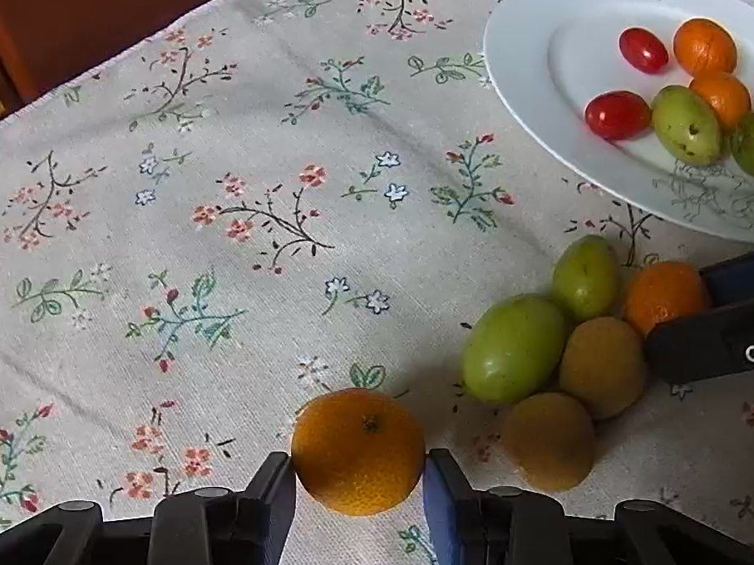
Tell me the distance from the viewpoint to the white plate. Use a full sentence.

The white plate has a depth from the camera of 27.0cm.

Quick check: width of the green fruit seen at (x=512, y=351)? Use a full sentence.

The true width of the green fruit seen at (x=512, y=351) is 2.7cm.

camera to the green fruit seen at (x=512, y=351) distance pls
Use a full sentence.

The distance between the lens and the green fruit seen at (x=512, y=351) is 17.4cm.

